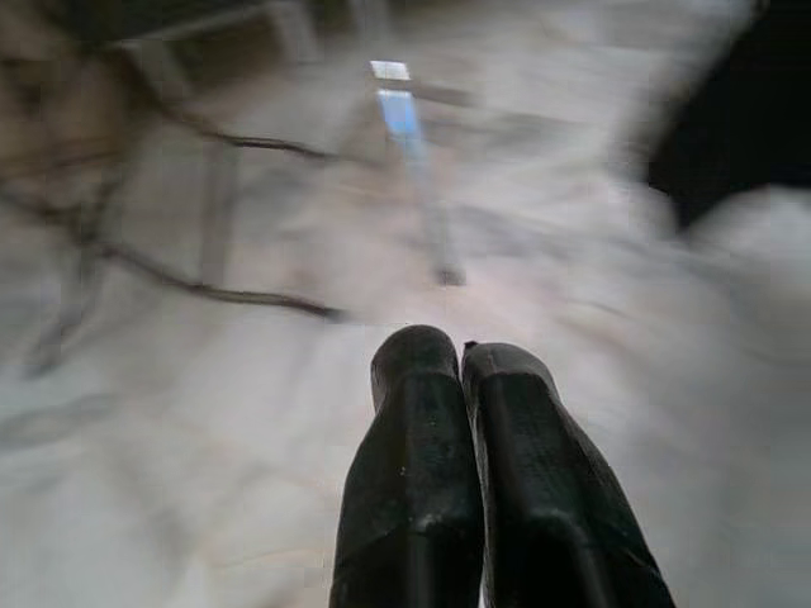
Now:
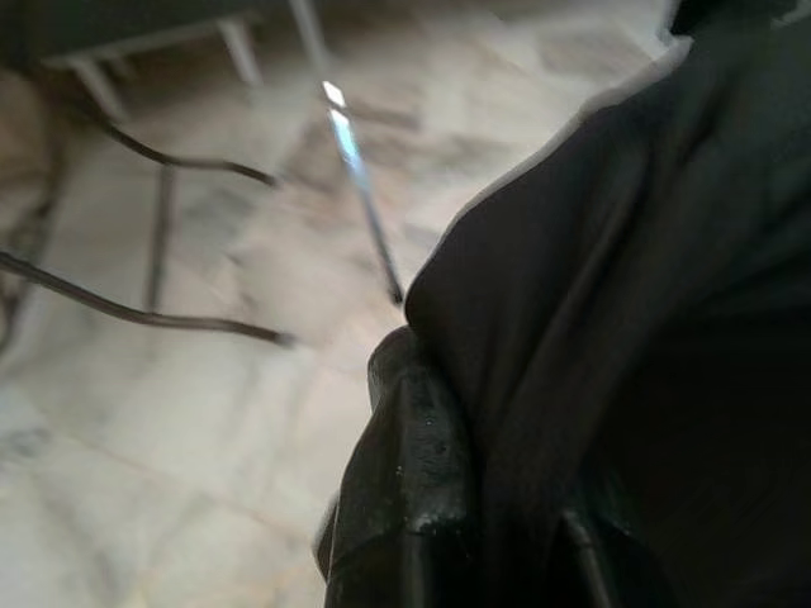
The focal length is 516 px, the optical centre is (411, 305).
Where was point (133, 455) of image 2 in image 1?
[193, 423]
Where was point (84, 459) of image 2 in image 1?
[148, 424]
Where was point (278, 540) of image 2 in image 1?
[330, 510]
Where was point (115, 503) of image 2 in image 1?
[177, 467]
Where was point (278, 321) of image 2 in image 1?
[330, 297]
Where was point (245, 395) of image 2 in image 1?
[298, 370]
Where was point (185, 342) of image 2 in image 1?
[241, 316]
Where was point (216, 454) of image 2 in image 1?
[270, 425]
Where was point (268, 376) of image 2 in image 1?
[321, 352]
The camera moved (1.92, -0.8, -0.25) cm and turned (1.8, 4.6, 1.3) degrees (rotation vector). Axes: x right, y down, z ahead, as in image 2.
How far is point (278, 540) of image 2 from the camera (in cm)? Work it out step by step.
Match in image 1: (330, 510)
Lens distortion: small
Without the rotation = (330, 510) rotated by (-1.8, -4.6, -1.3) degrees = (291, 535)
Shift in x = 291 − 278 = 13 px
Pixels from centre = 291 − 411 = -120 px
Depth = (focal length × move right − pixels from centre × move ahead) / shift = (516 × 1.92 − (-120) × (-0.25)) / 13 = (990.72 − 30) / 13 = 960.72 / 13 = 73.9 cm
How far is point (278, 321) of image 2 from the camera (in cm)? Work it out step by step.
Match in image 1: (330, 297)
Lens distortion: small
Without the rotation = (330, 297) rotated by (-1.8, -4.6, -1.3) degrees = (287, 316)
Shift in x = 287 − 278 = 9 px, too small to triangulate
Estimated depth ≈ 96.5 cm
